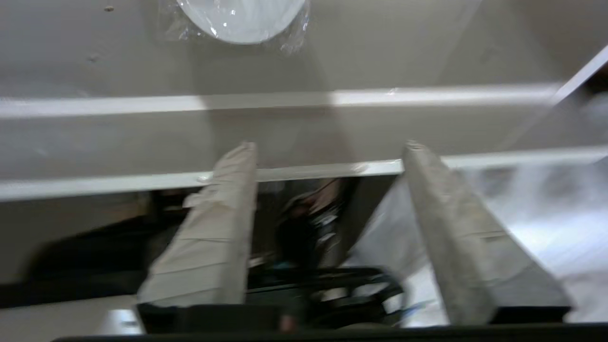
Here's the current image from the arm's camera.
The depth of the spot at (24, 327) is 12.0in.
